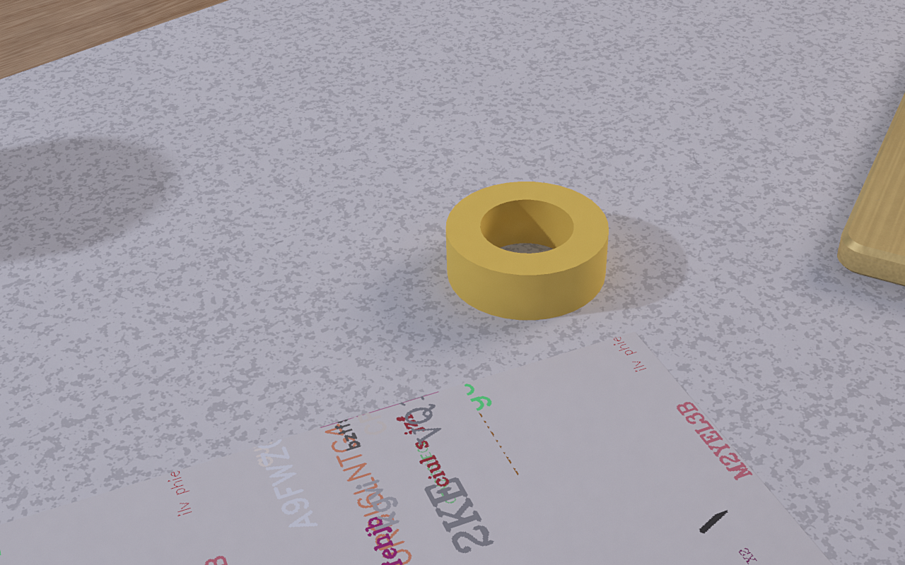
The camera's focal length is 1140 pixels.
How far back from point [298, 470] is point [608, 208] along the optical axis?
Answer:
0.102 meters.
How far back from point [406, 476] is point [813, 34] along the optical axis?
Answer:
0.215 meters.
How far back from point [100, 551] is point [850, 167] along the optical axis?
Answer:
0.142 meters.
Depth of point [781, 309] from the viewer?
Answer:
0.379 meters.
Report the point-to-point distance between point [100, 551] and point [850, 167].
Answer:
0.312 meters.
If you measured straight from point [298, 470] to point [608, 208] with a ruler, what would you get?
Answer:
0.166 meters.
